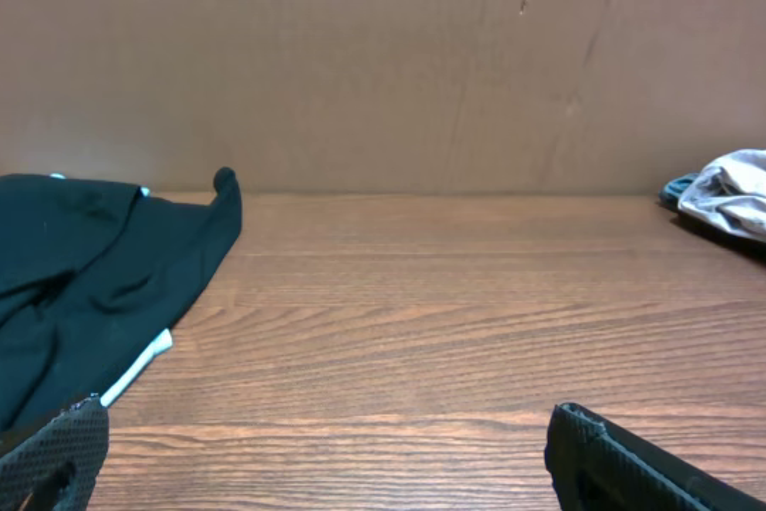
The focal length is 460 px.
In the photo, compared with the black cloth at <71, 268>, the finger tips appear lower.
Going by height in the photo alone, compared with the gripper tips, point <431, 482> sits lower.
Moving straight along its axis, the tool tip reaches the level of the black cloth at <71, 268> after 27.9 cm.
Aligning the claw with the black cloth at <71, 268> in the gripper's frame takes 22.3 cm to the left and 11.1 cm down.
